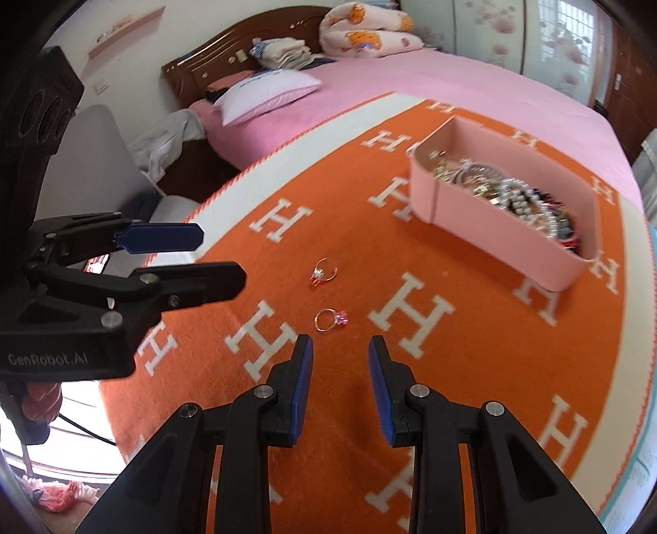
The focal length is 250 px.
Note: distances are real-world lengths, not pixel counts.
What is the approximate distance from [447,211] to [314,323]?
0.428ft

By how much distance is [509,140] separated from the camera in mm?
186

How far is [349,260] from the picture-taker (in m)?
0.195

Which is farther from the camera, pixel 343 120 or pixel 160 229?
pixel 343 120

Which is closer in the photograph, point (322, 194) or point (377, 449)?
point (377, 449)

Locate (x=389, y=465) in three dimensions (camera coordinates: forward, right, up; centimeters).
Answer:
(11.8, 3.0, -10.9)

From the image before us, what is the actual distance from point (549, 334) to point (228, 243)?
11.40 inches

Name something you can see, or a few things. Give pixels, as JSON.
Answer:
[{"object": "red-stone ring", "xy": [323, 272]}, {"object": "pink-stone ring", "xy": [331, 319]}]

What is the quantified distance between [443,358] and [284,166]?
0.881ft

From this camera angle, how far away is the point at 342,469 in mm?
121

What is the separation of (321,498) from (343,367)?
0.089 metres

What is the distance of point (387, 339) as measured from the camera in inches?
6.26

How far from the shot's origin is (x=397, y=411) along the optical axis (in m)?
0.073

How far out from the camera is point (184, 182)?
1034 millimetres

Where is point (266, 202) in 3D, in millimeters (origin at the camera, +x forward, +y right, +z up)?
(249, -76, 82)

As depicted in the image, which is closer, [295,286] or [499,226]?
[499,226]

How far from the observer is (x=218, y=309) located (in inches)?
7.55

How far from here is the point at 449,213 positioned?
0.177m
